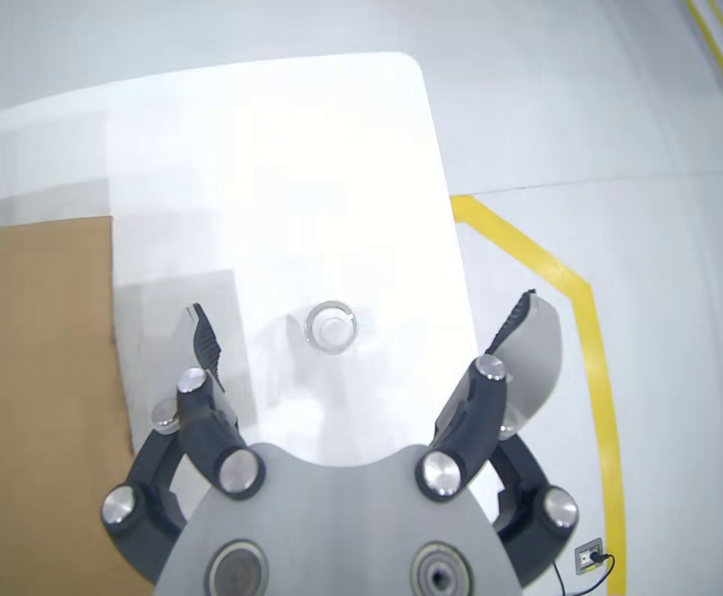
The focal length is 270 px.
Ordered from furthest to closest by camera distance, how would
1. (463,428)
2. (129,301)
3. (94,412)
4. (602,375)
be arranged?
(602,375), (129,301), (94,412), (463,428)

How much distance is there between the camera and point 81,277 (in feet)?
0.40

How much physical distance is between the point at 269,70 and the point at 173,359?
0.33 m

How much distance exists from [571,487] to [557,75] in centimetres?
165.2

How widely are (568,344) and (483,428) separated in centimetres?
118.0

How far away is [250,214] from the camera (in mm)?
280

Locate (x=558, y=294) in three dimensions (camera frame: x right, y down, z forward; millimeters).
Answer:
(777, 34, 961)

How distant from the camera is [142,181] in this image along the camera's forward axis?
272 mm

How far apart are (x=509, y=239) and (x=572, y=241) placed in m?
0.27

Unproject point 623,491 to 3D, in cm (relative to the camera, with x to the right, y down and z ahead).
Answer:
(108.1, 81.3, 91.5)

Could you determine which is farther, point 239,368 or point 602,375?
point 602,375

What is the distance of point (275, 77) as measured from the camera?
0.29 metres

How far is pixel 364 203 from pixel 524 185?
1.00m

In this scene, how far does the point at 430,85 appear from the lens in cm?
99.8

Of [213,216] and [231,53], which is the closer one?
[213,216]

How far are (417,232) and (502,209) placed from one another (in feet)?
2.86

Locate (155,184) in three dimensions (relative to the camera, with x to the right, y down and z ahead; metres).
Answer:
(-0.201, -0.105, 0.273)

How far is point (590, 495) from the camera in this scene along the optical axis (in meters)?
0.91

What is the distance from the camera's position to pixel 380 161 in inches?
11.69

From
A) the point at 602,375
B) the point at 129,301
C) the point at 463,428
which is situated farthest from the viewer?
the point at 602,375

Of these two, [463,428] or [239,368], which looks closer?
[463,428]

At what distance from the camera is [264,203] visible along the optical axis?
0.28m

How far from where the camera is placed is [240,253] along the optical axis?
0.910 feet
